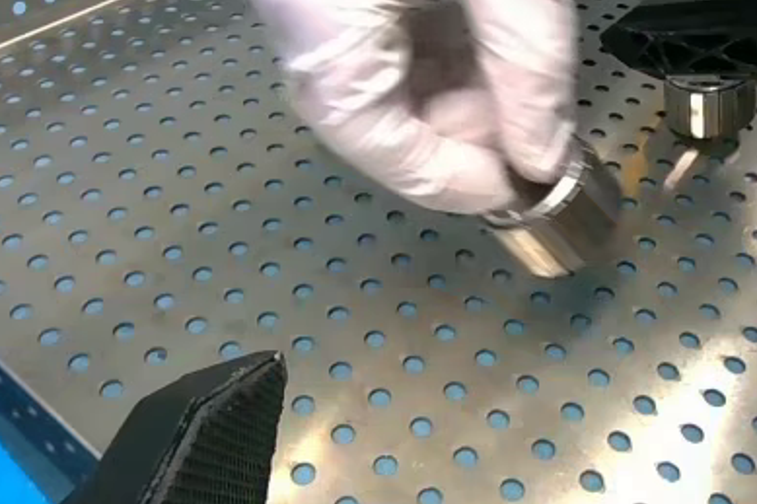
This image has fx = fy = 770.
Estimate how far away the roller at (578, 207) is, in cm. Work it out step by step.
Physical size ≈ 3.7 cm
Edges: (517, 258), (615, 178)
Size in the image = √((615 - 517)² + (258 - 178)²) = 127 px
Depth = focal length · physical size / size in the image = 770 · 3.7 / 127 = 22.4 cm
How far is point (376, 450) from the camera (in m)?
0.207
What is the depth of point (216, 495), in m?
0.079
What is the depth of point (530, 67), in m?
0.175
